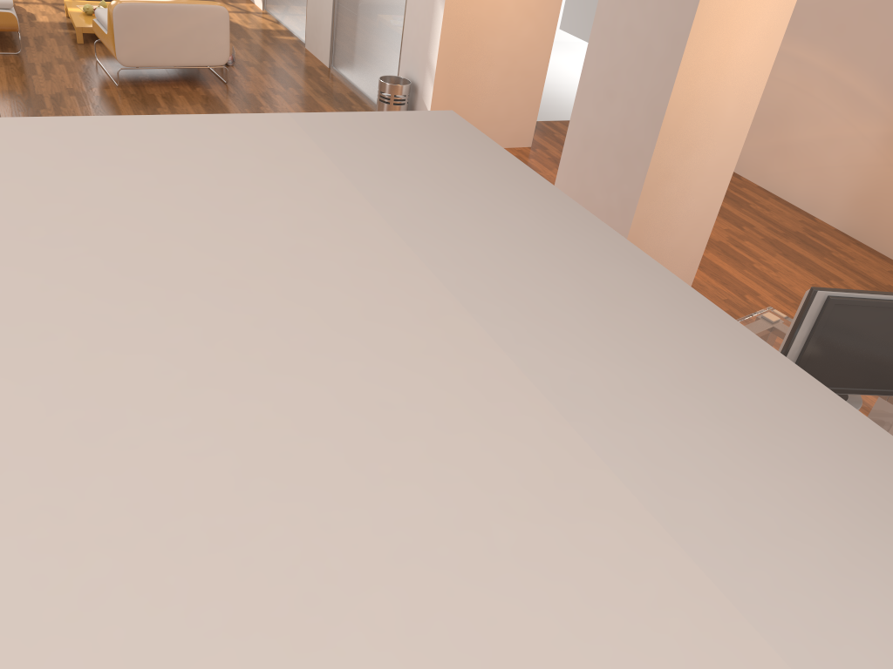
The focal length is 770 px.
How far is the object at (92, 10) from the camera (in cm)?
734.7
